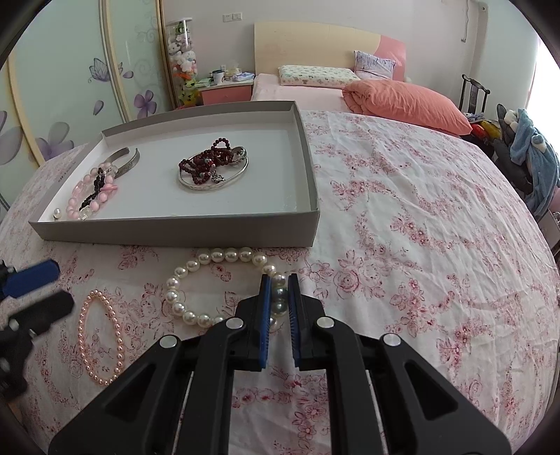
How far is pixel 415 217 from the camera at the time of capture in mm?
168

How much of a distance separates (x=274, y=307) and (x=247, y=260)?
0.129ft

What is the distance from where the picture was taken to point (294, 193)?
0.594ft

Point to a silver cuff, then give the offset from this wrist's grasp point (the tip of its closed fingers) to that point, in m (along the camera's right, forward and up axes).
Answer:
[126, 159], offset (-0.213, 0.105, 0.130)

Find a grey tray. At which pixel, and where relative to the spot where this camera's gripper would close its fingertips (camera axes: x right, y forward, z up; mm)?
(301, 224), offset (12, -2, 38)

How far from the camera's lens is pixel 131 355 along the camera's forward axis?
0.09 meters

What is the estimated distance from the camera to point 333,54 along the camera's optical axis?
4.898 ft

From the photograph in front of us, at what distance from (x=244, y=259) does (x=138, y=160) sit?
0.698 ft

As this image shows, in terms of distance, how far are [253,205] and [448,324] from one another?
0.18m

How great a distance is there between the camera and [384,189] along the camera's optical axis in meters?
0.19

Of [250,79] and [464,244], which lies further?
[250,79]

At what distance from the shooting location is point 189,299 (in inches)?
4.87

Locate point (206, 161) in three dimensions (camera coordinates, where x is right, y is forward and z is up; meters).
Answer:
(-0.069, 0.191, 0.062)

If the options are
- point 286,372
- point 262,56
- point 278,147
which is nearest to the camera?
point 286,372

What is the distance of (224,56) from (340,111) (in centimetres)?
138.3

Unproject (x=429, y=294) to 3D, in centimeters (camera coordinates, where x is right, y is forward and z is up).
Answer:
(10.7, 12.1, -4.7)

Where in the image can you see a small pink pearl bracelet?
(100, 336)

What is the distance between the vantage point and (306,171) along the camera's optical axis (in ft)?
0.56

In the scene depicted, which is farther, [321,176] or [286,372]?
[321,176]

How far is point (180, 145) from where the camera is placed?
243 mm

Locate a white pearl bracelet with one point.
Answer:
(217, 257)
